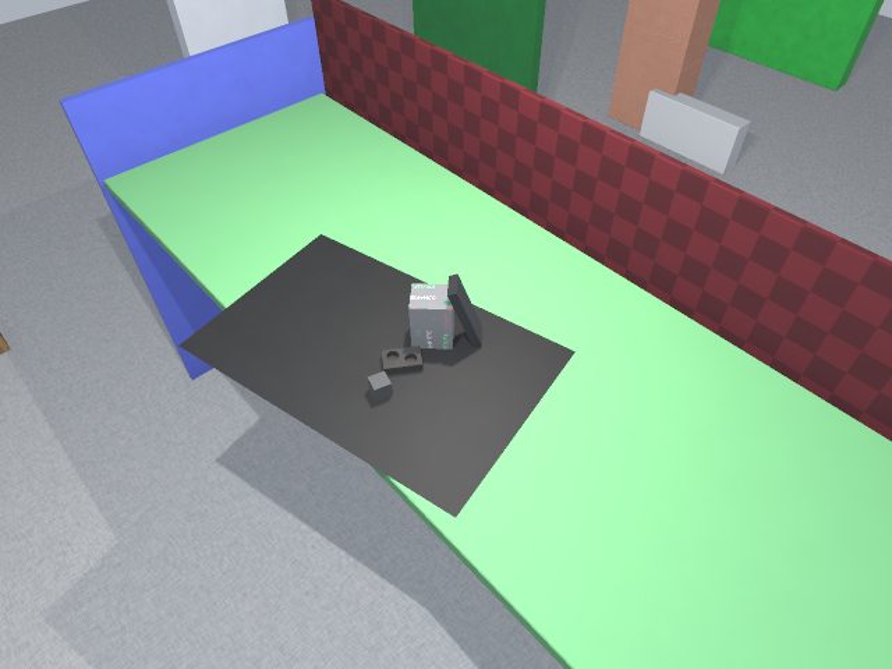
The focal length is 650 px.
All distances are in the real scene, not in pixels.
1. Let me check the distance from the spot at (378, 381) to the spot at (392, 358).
80 millimetres
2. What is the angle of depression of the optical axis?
47 deg
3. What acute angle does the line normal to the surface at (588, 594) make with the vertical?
0 deg
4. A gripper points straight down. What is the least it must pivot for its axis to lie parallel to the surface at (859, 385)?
0 deg
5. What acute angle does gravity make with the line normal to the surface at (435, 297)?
0 deg
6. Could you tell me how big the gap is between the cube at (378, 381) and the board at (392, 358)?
16 millimetres
